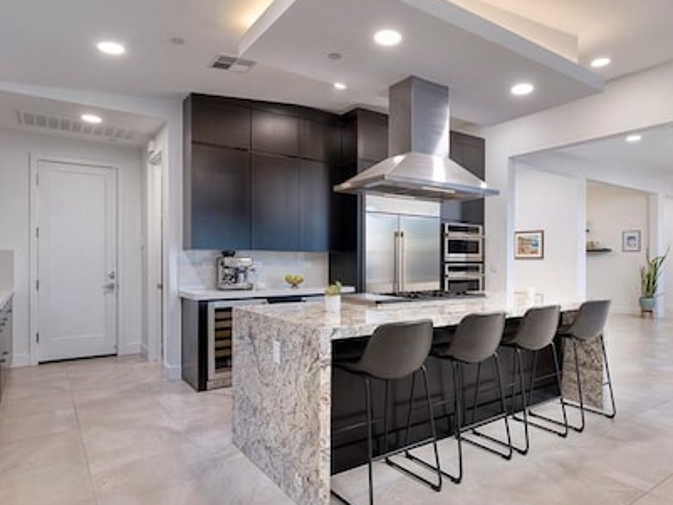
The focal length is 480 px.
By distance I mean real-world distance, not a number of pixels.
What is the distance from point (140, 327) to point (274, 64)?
4.16 m

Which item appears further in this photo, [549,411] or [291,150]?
[291,150]

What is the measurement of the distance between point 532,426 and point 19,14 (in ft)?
14.6

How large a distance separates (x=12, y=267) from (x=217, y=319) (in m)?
2.61

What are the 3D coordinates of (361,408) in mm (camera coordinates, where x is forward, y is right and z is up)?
(2782, 159, -918)

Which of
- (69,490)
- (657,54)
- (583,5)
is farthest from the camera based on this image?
(657,54)

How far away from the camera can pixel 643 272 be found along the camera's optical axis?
9.09 meters

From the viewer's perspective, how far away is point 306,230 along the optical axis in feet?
17.8

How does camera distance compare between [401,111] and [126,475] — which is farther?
[401,111]

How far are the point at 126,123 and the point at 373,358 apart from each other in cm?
426

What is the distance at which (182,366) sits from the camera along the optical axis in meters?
5.01

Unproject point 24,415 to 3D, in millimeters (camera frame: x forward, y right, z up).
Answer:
(3932, -2371, -1260)

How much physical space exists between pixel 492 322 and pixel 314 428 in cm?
118

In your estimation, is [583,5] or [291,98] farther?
[291,98]

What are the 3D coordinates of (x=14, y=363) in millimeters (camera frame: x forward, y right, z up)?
(5624, -3481, -1223)

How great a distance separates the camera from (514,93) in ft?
12.4

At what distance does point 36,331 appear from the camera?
575 centimetres

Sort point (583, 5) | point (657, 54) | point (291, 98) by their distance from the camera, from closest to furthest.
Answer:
1. point (583, 5)
2. point (657, 54)
3. point (291, 98)

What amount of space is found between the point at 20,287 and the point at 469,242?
5199 millimetres

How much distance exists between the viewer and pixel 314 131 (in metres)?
5.47

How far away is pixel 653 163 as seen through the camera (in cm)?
743

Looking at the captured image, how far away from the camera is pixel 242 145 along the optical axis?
5081 millimetres

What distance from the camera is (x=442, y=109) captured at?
3644mm
